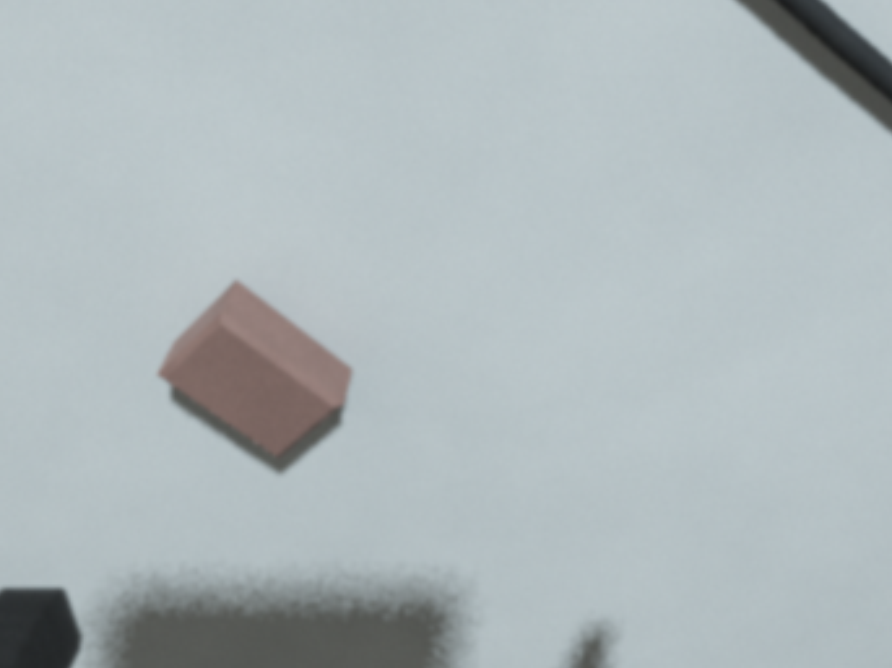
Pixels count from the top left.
what's the forward distance to the block from the fingertips along the gripper's pointing direction 7.0 centimetres
gap between jaw tips and the surface at column 136, row 178? 10.2 centimetres
Robot, how far forward along the tool axis is the surface at column 703, row 406 from your fingertips? 8.4 centimetres
gripper to the block: go left or go right? left
